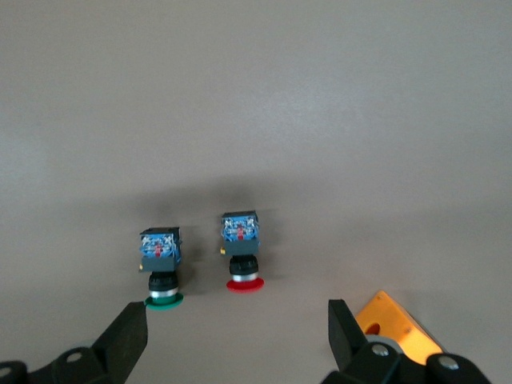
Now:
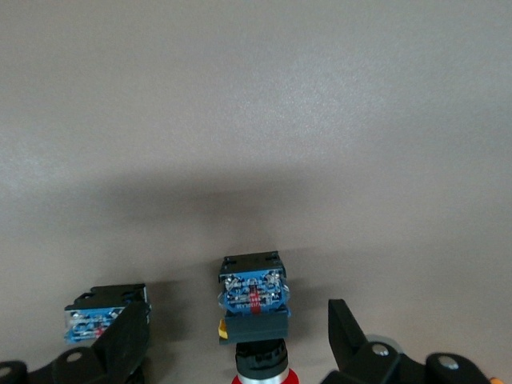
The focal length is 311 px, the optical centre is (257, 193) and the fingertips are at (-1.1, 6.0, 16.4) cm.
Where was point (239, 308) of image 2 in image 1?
[232, 236]
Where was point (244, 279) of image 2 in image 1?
[234, 221]
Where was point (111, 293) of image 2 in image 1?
[162, 229]
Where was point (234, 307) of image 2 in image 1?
[229, 236]
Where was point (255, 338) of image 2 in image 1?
[240, 253]
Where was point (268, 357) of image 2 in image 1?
[246, 264]
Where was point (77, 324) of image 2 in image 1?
[145, 242]
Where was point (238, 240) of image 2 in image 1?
[233, 204]
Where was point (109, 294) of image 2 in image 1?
[160, 229]
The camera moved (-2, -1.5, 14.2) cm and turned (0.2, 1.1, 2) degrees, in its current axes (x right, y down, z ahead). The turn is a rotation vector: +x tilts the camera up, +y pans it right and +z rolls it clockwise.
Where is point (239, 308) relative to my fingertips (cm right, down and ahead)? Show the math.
Same point in image 1: (232, 236)
Lens distortion: small
With the camera's turn undone = (232, 236) rotated by (-0.2, -1.1, -2) degrees = (228, 238)
Disparity in y = 238 − 308 = -70 px
Pixels from centre = 238 − 193 = 45 px
Depth = (focal length × move down − pixels from centre × move ahead) ÷ disparity = (311 × (-1.5) − 45 × 14.2) ÷ (-70) = (-466.5 − 639) ÷ (-70) = -1105.5 ÷ (-70) = 15.8 cm
Right of the camera = (x − centre x) × depth ÷ focal length = (239 − 257) × 15.8 ÷ 311 = -0.9 cm
Down from the camera = (y − centre y) × depth ÷ focal length = (308 − 193) × 15.8 ÷ 311 = 5.8 cm
Offset = (right, down, depth) − fingertips = (-0.9, 5.8, 15.8) − (-1.1, 6.0, 16.4) = (0.2, -0.2, -0.6) cm
Between the fingers? yes
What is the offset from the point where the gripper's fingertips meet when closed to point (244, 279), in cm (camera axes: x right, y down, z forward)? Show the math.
Same point in image 1: (234, 221)
Lens distortion: small
With the camera's turn undone = (234, 221) rotated by (-0.2, -1.1, -2) degrees = (229, 223)
Disparity in y = 223 − 279 = -56 px
Pixels from centre = 223 − 193 = 30 px
Depth = (focal length × move down − pixels from centre × move ahead) ÷ disparity = (311 × (-1.5) − 30 × 14.2) ÷ (-56) = (-466.5 − 426) ÷ (-56) = -892.5 ÷ (-56) = 15.9 cm
Right of the camera = (x − centre x) × depth ÷ focal length = (244 − 257) × 15.9 ÷ 311 = -0.7 cm
Down from the camera = (y − centre y) × depth ÷ focal length = (279 − 193) × 15.9 ÷ 311 = 4.4 cm
Offset = (right, down, depth) − fingertips = (-0.7, 4.4, 15.9) − (-1.1, 6.0, 16.4) = (0.4, -1.6, -0.5) cm
Between the fingers? maybe
